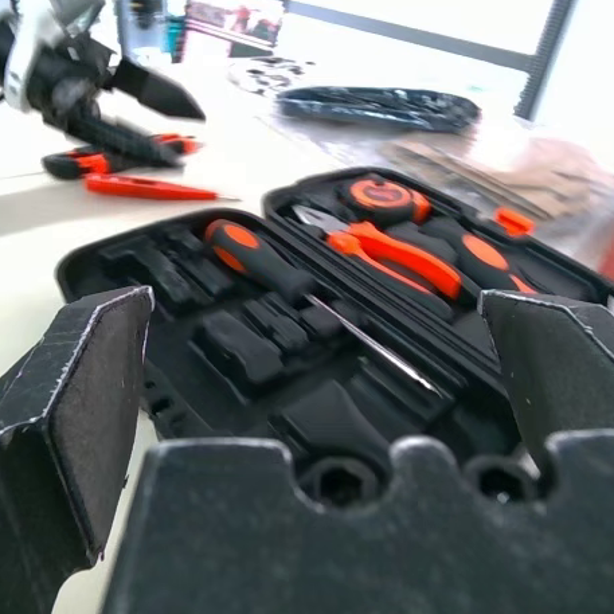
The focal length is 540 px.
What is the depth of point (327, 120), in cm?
63.1
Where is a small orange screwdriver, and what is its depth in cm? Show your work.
Pixel: (148, 188)
Edge pixels: (83, 182), (218, 195)
Apparent span = √((218 − 83)² + (195 − 182)²) = 136 px
True span ≈ 10.6 cm
Depth = focal length × true span ÷ apparent span = 540 × 10.6 ÷ 136 = 42.1 cm
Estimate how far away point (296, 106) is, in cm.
61.5
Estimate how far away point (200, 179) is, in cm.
47.8
